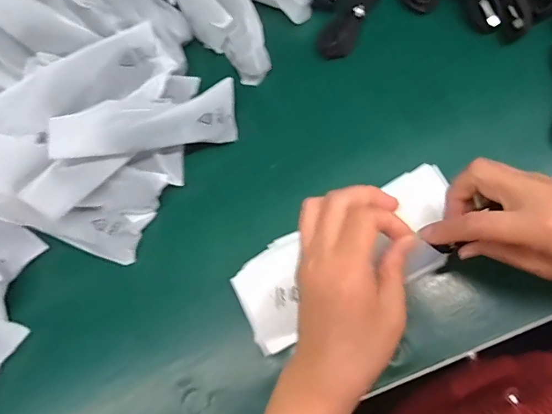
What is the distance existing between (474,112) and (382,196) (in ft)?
0.78

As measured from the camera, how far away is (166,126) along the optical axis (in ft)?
1.33

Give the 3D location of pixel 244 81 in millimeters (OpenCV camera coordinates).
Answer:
(-30, -131, 452)

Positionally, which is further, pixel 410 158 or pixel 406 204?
pixel 410 158

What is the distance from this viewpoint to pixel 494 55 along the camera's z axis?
41.5 centimetres

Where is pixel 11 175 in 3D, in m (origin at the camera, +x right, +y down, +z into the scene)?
(-0.217, -0.029, 0.409)

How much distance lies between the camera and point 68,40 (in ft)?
1.43

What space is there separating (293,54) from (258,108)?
2.80 inches

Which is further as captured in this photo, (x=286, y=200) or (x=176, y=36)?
(x=286, y=200)

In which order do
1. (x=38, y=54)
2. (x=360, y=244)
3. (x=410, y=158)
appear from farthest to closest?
(x=410, y=158), (x=38, y=54), (x=360, y=244)

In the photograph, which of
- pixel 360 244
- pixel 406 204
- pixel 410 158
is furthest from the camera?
pixel 410 158

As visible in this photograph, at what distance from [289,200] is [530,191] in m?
0.30

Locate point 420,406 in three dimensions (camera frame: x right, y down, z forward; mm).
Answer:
(122, 165, 364)

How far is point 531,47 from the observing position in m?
0.39

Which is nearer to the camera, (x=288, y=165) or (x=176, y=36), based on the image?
(x=176, y=36)

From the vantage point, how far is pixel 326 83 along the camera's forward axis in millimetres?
476

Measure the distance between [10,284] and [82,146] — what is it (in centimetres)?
15.1

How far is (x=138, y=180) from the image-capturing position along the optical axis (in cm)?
41.7

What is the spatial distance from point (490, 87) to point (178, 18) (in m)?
0.34

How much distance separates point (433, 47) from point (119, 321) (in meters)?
0.41

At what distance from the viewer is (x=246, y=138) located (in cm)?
48.9

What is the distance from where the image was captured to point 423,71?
0.45 metres

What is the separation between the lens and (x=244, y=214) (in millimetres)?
498
